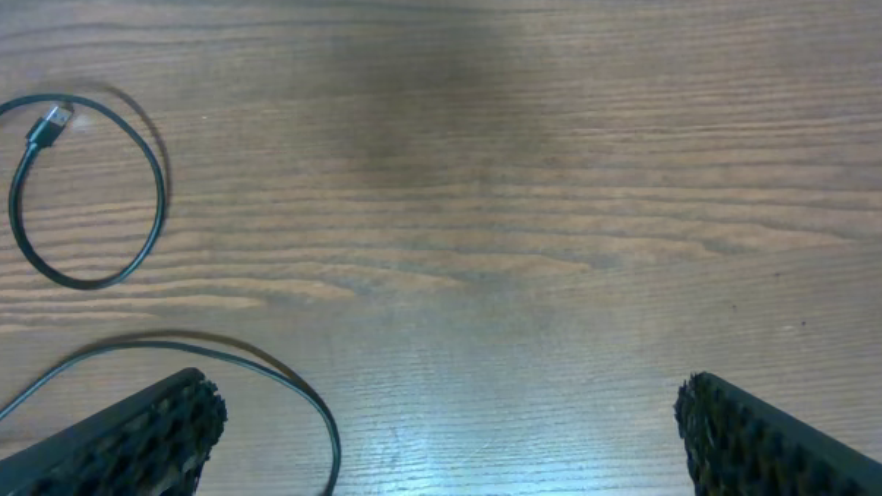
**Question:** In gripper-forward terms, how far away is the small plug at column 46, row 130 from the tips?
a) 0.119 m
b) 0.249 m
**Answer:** b

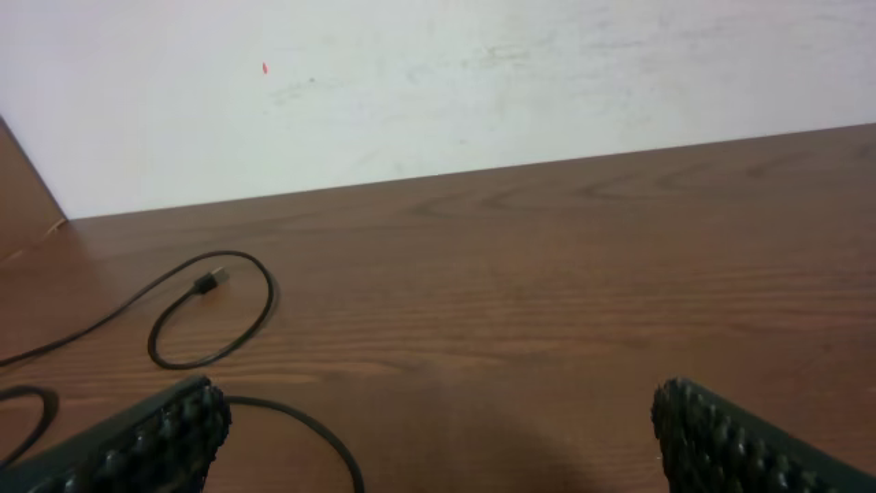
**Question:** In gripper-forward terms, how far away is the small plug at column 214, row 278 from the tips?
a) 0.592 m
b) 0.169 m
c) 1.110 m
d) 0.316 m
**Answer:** d

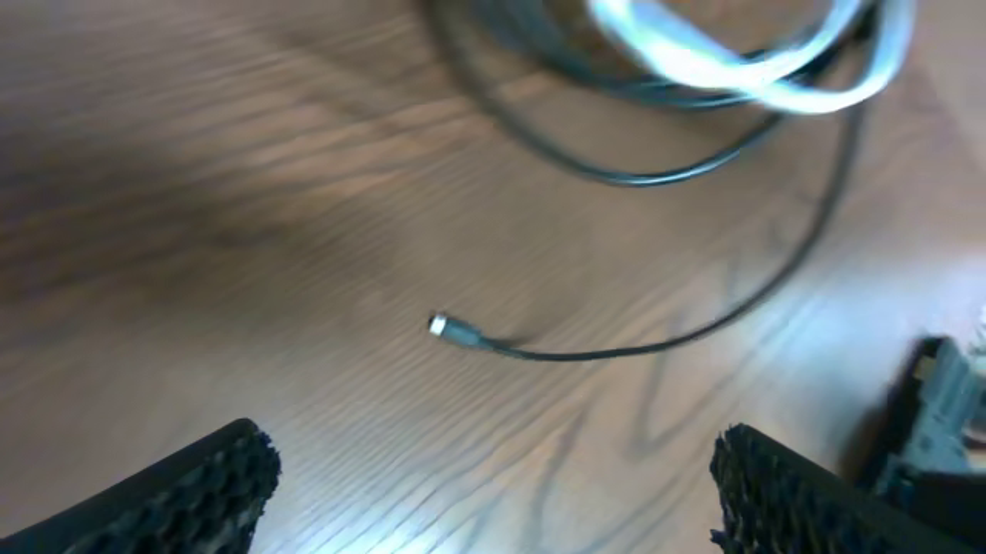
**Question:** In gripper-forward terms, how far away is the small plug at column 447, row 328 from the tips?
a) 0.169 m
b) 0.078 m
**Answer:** a

